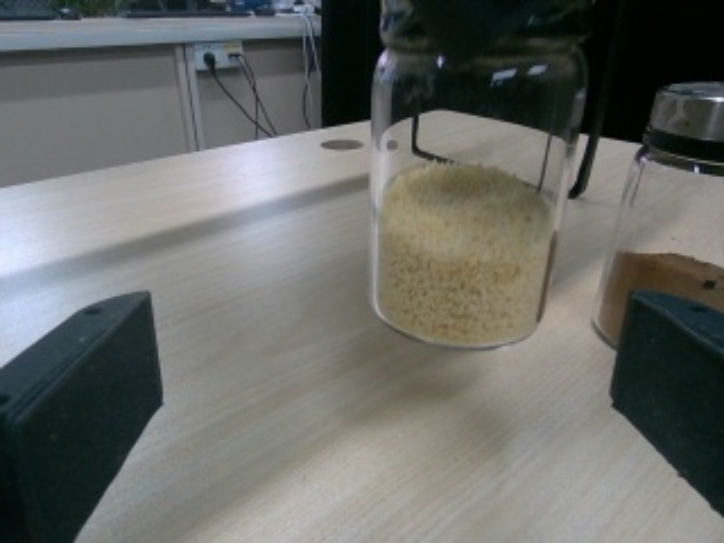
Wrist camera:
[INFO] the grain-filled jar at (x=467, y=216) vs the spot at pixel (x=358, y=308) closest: the grain-filled jar at (x=467, y=216)
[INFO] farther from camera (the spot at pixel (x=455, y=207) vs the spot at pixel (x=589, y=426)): the spot at pixel (x=589, y=426)
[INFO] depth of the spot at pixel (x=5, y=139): 131 cm
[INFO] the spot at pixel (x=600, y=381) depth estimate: 20 cm
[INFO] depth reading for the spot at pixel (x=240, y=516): 15 cm
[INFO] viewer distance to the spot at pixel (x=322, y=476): 16 cm
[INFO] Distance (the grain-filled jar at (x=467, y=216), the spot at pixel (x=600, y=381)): 10 cm
